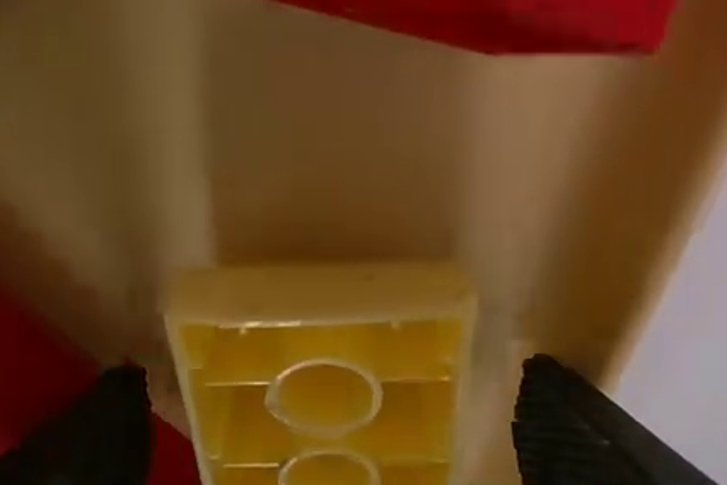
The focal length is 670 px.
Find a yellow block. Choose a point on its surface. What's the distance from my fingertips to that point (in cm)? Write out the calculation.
Where the fingertips would meet: pixel (335, 397), depth ≈ 9.5 cm
Yellow block: pixel (326, 403), depth ≈ 9.3 cm
Forward = object depth − fingertip depth = 9.3 − 9.5 = -0.2 cm
Right of the fingertips ≈ -0.1 cm
Down from the fingertips ≈ 0.0 cm
Distance = √(forward² + right² + down²) = √((-0.2)² + (-0.1)² + 0.0²) = 0.2 cm
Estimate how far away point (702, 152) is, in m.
0.086
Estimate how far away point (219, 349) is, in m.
0.089
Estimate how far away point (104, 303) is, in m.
0.102
